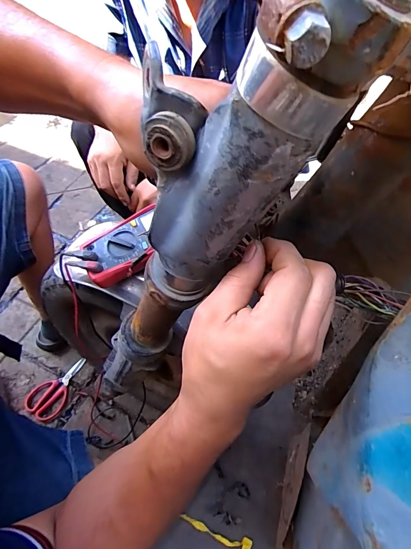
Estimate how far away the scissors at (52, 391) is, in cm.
89.2
